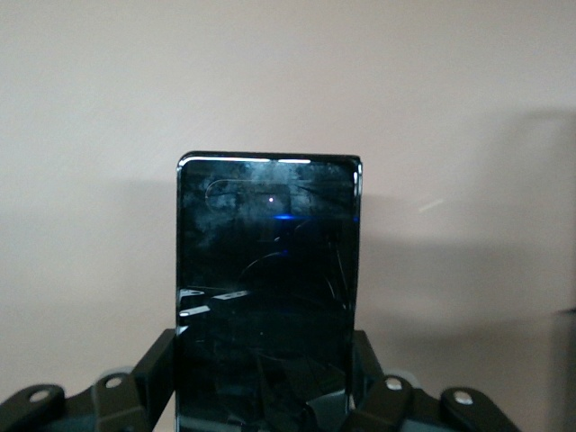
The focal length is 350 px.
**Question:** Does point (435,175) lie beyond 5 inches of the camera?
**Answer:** yes

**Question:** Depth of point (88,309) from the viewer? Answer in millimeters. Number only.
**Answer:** 227

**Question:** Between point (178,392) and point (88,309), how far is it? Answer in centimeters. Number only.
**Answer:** 12.1

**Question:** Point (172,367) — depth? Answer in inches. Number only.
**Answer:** 5.6

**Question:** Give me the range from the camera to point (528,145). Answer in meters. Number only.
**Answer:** 0.229

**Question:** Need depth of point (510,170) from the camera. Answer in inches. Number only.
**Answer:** 9.0

